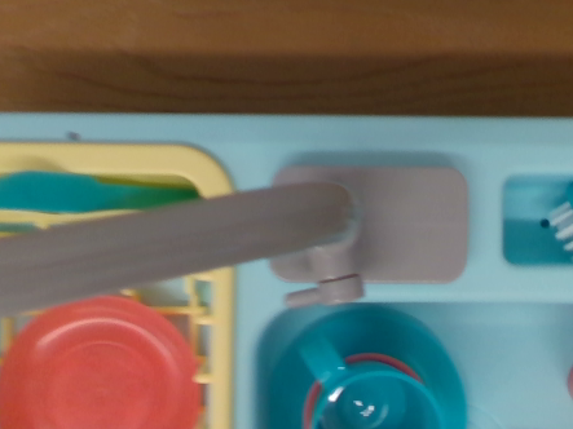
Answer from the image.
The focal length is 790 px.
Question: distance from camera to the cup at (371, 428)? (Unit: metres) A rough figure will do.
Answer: 0.37

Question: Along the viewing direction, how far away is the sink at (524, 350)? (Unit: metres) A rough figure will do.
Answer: 0.40

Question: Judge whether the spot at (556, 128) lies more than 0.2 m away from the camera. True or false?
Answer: true

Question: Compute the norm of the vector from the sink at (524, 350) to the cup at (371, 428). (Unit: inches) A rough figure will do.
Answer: 4

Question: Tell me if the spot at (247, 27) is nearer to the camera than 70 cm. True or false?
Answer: true

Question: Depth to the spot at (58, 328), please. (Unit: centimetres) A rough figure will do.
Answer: 38

